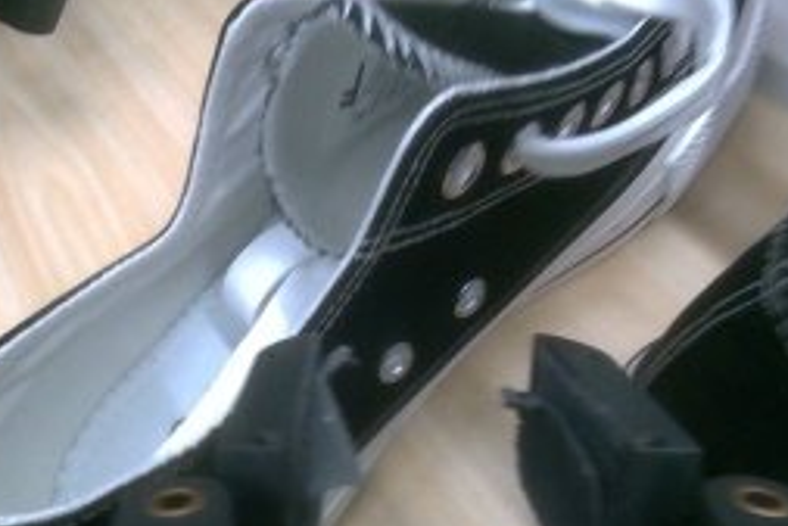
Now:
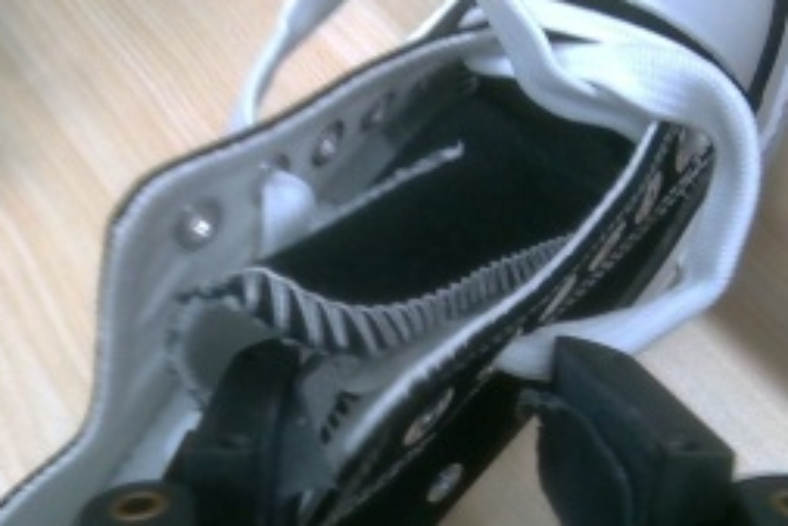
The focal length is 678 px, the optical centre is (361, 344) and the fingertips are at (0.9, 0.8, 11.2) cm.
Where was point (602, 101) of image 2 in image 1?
[605, 12]
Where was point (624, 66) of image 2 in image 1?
out of view
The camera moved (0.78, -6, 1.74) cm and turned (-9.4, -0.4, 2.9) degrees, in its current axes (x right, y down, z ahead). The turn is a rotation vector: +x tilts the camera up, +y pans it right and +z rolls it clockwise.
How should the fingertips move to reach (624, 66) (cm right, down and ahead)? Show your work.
Match in image 1: out of view, so can't triangulate
Estimated depth ≈ 10.3 cm
Right of the camera = (x - centre x) · depth / focal length = (624 - 361) · 10.3 / 678 = 4.0 cm
Down from the camera = (y - centre y) · depth / focal length = (66 - 344) · 10.3 / 678 = -4.2 cm
Offset = (right, down, depth) - fingertips = (4.0, -4.2, 10.3) - (0.9, 0.8, 11.2) = (3.1, -5.0, -0.9) cm
Would the fingertips close on that exact spot? no
